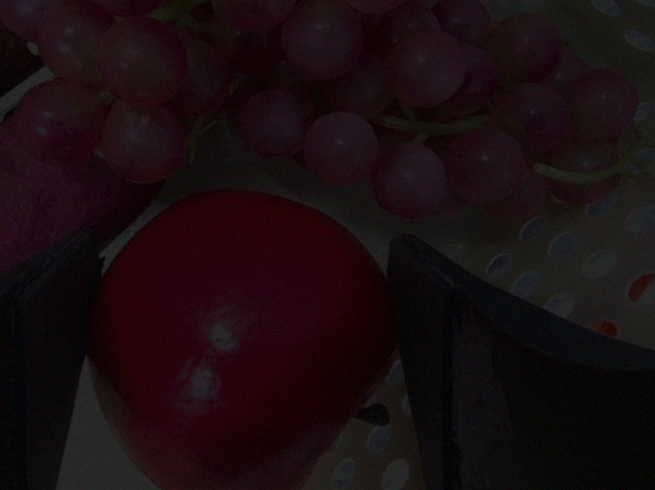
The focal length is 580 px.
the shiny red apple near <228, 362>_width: 5.8 cm
